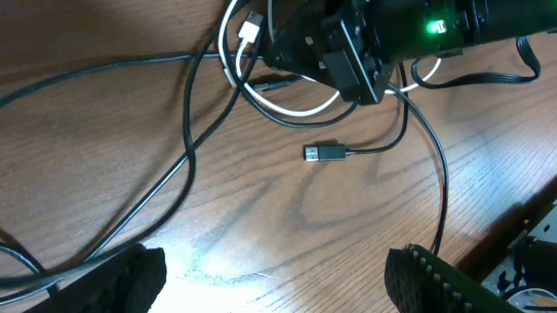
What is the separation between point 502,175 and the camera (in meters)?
0.441

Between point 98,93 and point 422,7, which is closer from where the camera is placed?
point 422,7

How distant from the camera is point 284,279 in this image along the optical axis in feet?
0.938

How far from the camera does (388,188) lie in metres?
0.346

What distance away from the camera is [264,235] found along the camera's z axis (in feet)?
0.916

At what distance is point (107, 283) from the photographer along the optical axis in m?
0.073

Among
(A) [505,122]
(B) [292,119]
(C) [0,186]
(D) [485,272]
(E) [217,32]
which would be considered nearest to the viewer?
(C) [0,186]

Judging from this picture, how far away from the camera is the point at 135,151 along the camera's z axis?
236 millimetres

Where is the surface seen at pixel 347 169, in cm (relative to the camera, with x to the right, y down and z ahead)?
(6.6, 1.3, 32.3)

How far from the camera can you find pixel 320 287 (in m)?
0.303

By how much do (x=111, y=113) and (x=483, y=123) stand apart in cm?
43.1

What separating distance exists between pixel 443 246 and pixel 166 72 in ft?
1.133

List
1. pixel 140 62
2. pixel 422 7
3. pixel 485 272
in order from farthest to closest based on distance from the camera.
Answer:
pixel 485 272
pixel 140 62
pixel 422 7

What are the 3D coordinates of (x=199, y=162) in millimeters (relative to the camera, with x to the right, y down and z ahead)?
(-61, 5, 257)

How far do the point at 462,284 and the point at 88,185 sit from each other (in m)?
0.225

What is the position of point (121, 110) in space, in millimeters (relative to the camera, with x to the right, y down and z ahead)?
(-111, -33, 233)

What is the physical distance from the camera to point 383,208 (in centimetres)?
34.1

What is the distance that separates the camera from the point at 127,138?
0.769 feet

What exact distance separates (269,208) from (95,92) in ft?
0.515

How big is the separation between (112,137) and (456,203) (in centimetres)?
37.3

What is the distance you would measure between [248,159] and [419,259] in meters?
0.201

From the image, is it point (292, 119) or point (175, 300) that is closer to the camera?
point (175, 300)
